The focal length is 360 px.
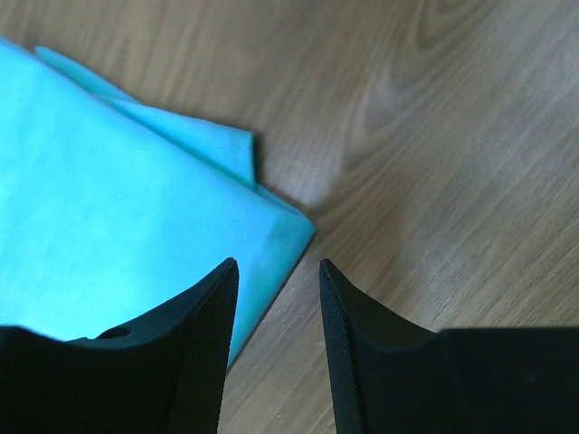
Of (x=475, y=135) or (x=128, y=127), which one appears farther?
(x=128, y=127)

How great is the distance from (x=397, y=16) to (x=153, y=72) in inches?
4.90

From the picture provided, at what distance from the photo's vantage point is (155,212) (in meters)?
0.182

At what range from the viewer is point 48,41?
0.200 meters

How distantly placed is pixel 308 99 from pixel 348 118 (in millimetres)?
21

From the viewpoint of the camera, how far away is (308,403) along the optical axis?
203 mm

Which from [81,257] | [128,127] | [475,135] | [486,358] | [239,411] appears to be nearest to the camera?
[486,358]

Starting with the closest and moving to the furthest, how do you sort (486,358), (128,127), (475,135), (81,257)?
(486,358), (475,135), (128,127), (81,257)

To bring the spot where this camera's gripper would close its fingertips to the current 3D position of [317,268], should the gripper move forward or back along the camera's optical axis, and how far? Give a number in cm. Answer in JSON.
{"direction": "forward", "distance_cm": 3.5}

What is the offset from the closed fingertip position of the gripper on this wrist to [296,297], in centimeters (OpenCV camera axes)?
(0.9, 2.2, 4.2)

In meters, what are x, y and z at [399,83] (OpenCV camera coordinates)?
(0.048, -0.061, 0.156)

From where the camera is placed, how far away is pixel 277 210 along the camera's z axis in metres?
0.173

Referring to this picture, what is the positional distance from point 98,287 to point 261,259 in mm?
97

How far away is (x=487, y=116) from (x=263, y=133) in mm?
101

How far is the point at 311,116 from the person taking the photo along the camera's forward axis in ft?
0.555

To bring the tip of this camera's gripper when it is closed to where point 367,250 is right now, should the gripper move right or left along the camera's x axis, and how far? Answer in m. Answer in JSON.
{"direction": "right", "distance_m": 0.044}

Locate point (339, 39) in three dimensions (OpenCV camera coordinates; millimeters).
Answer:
(22, -82, 159)

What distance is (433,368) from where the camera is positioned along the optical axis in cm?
3.6

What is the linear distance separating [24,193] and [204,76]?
0.413 ft

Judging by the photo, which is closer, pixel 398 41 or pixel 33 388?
pixel 33 388

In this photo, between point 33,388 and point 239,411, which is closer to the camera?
point 33,388

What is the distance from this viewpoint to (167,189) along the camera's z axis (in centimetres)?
17.8

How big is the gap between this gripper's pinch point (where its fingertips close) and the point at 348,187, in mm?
54

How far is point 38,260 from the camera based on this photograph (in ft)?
0.678

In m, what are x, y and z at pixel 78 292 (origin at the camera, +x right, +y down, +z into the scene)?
(-0.123, 0.041, 0.202)

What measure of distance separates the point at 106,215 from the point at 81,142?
1.55 inches

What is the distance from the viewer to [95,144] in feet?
0.589
